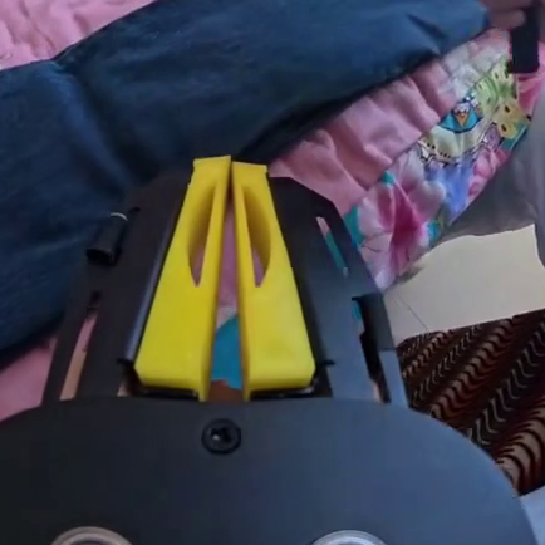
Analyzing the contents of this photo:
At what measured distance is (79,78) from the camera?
10.04 inches

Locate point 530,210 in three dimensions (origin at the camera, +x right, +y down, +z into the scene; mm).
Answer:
(368, -60, 431)

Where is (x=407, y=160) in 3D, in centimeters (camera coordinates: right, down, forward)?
(13.2, -10.1, 31.7)

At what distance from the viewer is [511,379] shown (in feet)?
1.43

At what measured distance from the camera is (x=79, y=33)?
0.940 ft

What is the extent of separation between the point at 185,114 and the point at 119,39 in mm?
114

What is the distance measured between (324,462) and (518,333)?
591 millimetres

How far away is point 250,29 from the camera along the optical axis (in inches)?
11.32

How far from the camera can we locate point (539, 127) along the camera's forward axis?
1.285 feet

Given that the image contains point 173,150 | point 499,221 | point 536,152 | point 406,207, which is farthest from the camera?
point 499,221

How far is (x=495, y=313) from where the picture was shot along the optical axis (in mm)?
1007

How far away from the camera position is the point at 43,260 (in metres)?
0.23

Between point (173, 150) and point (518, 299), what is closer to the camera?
point (173, 150)

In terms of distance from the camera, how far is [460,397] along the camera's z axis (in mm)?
508

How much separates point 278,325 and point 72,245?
0.706ft

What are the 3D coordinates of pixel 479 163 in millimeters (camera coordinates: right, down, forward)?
(269, -120, 400)

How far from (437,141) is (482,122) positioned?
4.39 inches

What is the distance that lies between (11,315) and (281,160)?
0.798 ft

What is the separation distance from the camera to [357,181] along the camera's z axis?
29.5 centimetres

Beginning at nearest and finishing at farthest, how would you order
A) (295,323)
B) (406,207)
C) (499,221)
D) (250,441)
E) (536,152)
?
(250,441) < (295,323) < (406,207) < (536,152) < (499,221)

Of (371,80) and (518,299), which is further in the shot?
(518,299)

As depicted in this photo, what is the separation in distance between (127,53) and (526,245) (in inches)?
51.77

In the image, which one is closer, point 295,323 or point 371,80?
point 295,323
